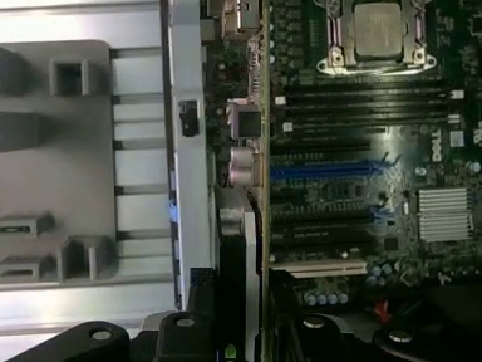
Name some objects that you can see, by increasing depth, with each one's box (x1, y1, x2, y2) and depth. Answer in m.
1. silver heat sink: [418, 187, 472, 243], 0.417 m
2. blue and black component: [270, 160, 394, 182], 0.419 m
3. white square chip: [449, 131, 464, 148], 0.421 m

